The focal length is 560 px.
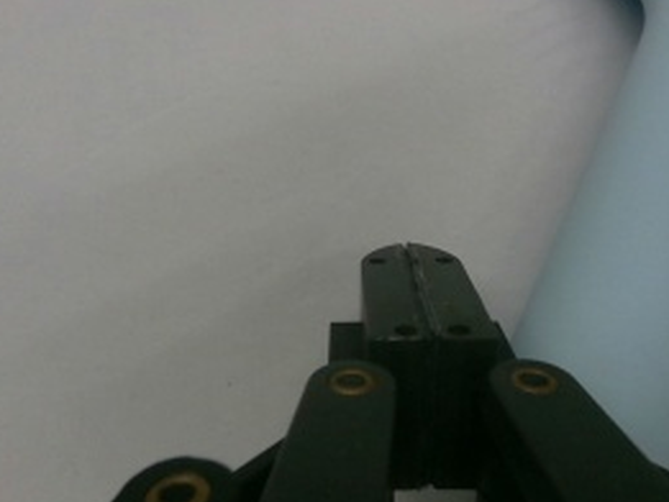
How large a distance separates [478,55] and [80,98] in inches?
3.97

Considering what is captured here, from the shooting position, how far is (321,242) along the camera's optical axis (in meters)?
0.119

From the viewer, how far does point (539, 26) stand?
13.4 cm

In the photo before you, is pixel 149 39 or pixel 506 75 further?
pixel 149 39

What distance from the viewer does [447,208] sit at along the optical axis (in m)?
0.118

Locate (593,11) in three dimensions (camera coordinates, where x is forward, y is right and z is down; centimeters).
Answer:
(13.4, 6.4, -6.0)

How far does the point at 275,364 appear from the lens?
10.9cm

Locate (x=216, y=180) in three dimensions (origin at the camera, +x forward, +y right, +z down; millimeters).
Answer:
(128, -27, -16)

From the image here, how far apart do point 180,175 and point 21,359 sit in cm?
5.1

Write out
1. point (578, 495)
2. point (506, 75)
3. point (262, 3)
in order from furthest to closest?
point (262, 3), point (506, 75), point (578, 495)

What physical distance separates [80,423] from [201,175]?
0.191ft

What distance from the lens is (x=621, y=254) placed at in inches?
3.18

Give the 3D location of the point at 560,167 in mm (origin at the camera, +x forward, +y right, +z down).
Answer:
(118, 49, -18)

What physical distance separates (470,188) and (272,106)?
2.03 inches

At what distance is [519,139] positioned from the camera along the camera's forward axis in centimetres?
12.2

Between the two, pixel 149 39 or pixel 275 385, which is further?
pixel 149 39

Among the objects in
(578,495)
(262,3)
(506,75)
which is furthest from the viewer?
(262,3)

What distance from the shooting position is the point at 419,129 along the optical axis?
0.127 meters

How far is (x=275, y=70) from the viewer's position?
14.0 cm

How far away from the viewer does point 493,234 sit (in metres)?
0.114

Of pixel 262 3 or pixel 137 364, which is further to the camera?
pixel 262 3

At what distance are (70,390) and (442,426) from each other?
0.080m

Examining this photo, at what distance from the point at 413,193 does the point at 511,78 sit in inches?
1.51
